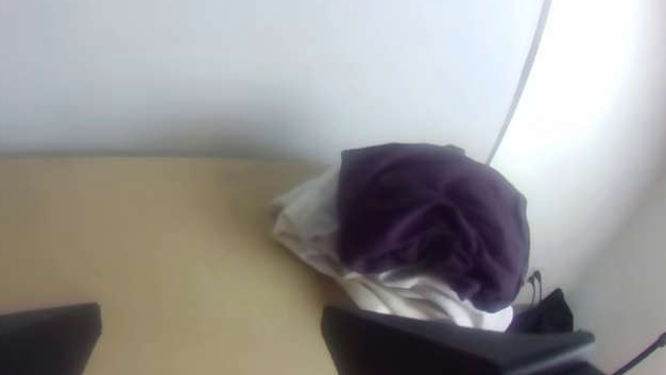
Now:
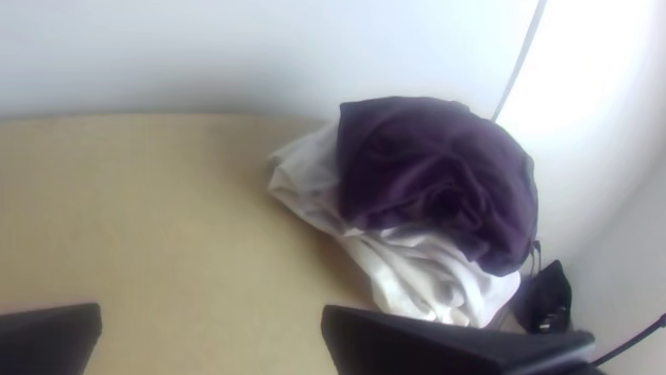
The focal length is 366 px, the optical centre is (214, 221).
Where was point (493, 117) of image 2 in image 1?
[488, 158]
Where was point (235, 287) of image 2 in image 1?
[240, 326]
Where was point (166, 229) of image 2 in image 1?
[175, 271]
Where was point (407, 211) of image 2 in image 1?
[403, 256]
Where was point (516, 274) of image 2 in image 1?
[509, 309]
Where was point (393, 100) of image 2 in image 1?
[392, 147]
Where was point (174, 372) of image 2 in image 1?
out of view
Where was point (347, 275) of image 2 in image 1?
hidden
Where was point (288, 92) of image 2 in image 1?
[292, 136]
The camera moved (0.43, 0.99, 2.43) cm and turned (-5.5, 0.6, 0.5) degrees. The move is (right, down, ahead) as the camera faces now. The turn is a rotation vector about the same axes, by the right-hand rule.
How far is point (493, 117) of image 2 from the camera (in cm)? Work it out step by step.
In image 1: (488, 158)
Lens distortion: too large to triangulate
Estimated depth: about 61.8 cm
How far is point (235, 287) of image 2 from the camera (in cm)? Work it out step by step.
In image 1: (240, 326)
Lens distortion: small
With the camera's turn undone = (240, 326) rotated by (5.5, -0.6, -0.5) degrees = (236, 289)
Parallax in y = 289 - 287 = 2 px, too small to triangulate
Estimated depth: about 39.4 cm
